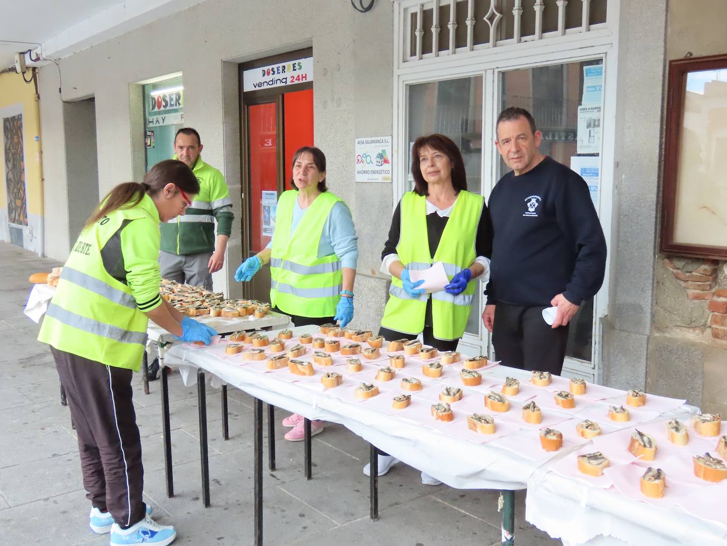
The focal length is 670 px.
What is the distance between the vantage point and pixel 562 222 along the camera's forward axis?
9.84ft

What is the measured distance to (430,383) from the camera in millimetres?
2488

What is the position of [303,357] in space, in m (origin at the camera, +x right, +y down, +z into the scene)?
(-0.26, 0.36, 2.88)

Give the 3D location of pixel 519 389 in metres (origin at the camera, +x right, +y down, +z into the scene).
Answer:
(0.55, 0.41, 2.38)

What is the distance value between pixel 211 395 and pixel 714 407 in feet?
11.1

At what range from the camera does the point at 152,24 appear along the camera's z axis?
8.91m

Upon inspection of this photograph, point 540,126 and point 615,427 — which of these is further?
point 540,126

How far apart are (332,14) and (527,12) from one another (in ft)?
6.87

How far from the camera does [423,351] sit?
9.34 ft

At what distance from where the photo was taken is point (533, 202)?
306 centimetres

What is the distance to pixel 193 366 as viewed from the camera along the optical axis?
10.5ft

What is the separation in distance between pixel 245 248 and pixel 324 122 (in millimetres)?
2233

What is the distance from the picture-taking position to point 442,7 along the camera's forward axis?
5.26 metres

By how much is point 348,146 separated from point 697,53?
10.3ft

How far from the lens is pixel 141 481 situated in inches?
111

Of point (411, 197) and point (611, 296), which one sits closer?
point (411, 197)

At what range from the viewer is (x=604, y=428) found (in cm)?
203

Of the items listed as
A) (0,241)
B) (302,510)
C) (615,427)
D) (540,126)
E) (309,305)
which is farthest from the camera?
(0,241)

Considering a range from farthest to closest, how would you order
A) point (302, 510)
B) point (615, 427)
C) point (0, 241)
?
point (0, 241)
point (302, 510)
point (615, 427)

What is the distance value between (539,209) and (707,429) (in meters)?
1.34

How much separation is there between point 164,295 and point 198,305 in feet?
1.16

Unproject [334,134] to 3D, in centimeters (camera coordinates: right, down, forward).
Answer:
(-27, -129, 625)

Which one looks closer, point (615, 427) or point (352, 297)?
point (615, 427)
